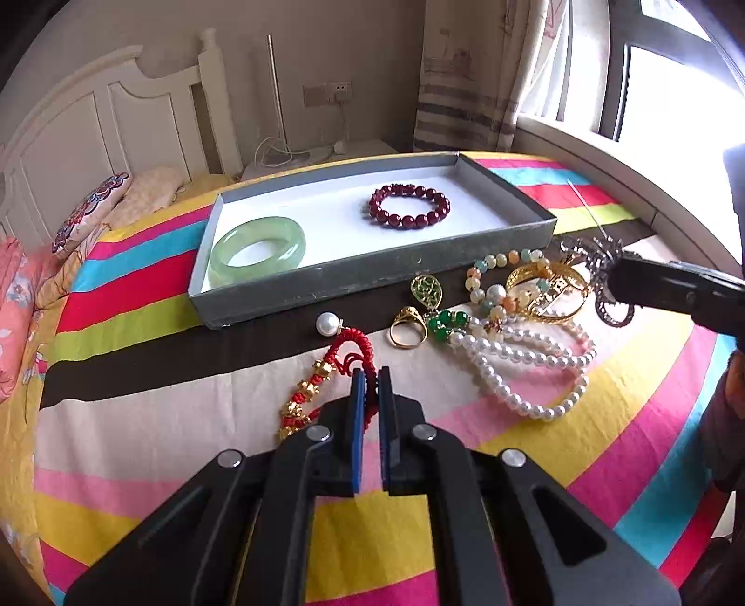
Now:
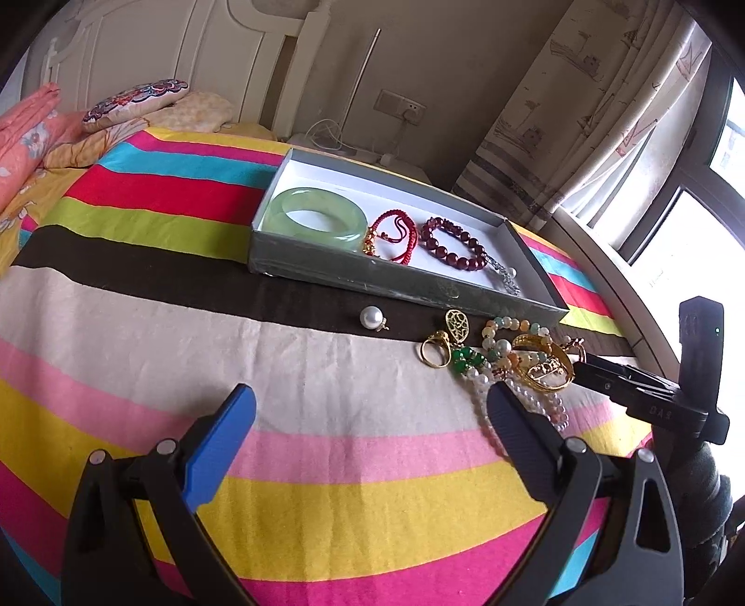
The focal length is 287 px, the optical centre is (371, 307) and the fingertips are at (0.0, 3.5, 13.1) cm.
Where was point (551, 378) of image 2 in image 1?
[562, 302]
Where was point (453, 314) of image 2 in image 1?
[419, 281]
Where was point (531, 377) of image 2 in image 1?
[536, 313]
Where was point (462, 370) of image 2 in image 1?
[444, 339]
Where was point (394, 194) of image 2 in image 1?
[333, 185]
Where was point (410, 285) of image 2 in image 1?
[363, 272]
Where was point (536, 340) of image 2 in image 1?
[532, 268]
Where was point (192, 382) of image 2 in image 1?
[190, 449]
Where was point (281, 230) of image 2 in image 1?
[221, 280]
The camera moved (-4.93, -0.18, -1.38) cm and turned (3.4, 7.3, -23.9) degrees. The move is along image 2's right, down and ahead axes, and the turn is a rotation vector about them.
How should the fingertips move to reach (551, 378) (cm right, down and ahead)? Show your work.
In image 1: (562, 302)
Lens distortion: too large to triangulate
Estimated depth: about 19.8 cm
Right of the camera: about 14.8 cm
Down from the camera: about 5.9 cm
From the fingertips = (right, down, depth) - fingertips = (14.8, 5.9, 19.8) - (0.0, 3.5, 13.1) = (14.8, 2.4, 6.7) cm
Between the fingers? no
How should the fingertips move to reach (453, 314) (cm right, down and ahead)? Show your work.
In image 1: (419, 281)
Lens distortion: small
Without the rotation = (419, 281) rotated by (-3.4, -7.3, 23.9) degrees = (386, 312)
Shift in x = 386 - 453 = -67 px
Pixels from centre = 386 - 371 = 15 px
Depth = (focal length * move right - pixels from centre * move ahead) / shift = (287 * (-4.93) - 15 * (-1.38)) / (-67) = (-1414.91 - (-20.7)) / (-67) = -1394.21 / (-67) = 20.8 cm
Right of the camera: about 6.1 cm
Down from the camera: about 0.5 cm
From the fingertips = (right, down, depth) - fingertips = (6.1, 0.5, 20.8) - (0.0, 3.5, 13.1) = (6.1, -3.0, 7.7) cm
Between the fingers? no
